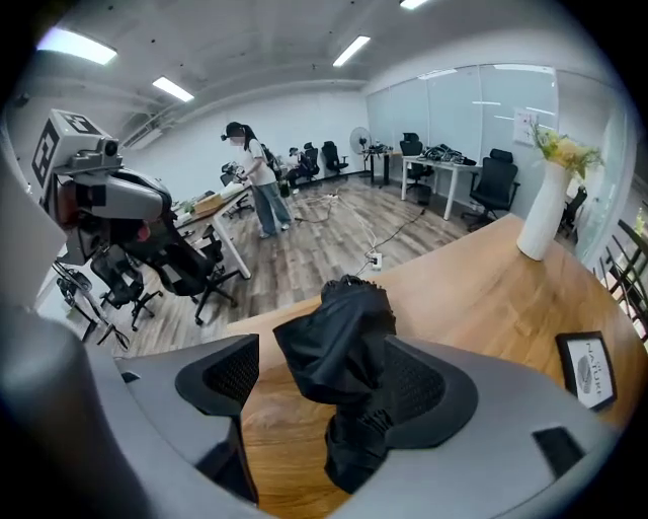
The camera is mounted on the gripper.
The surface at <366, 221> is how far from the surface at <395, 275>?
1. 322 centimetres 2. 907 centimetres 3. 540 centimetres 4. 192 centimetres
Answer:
4
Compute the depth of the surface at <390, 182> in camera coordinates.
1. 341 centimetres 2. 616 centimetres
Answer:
1
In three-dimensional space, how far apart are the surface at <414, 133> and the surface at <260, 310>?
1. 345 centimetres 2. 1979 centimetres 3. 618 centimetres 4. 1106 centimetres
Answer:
1
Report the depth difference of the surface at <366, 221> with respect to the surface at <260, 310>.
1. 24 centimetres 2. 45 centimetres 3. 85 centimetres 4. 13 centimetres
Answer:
3
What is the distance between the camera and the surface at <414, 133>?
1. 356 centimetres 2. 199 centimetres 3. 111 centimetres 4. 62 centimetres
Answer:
2
